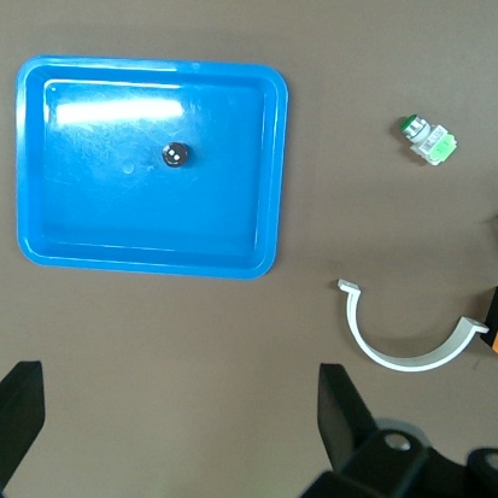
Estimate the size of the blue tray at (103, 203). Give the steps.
True size ~ 33.4 cm
Edge pixels: (16, 159), (281, 173)
Apparent size = sqrt((281 - 16)**2 + (173 - 159)**2) = 265 px
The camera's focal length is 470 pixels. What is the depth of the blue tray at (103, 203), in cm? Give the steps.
Depth = focal length * true size / apparent size = 470 * 33.4 / 265 = 59.2 cm
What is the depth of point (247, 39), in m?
0.575
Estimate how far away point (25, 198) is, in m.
0.599
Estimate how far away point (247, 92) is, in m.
0.584
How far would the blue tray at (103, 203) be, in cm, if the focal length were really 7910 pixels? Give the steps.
Depth = focal length * true size / apparent size = 7910 * 33.4 / 265 = 997.0 cm
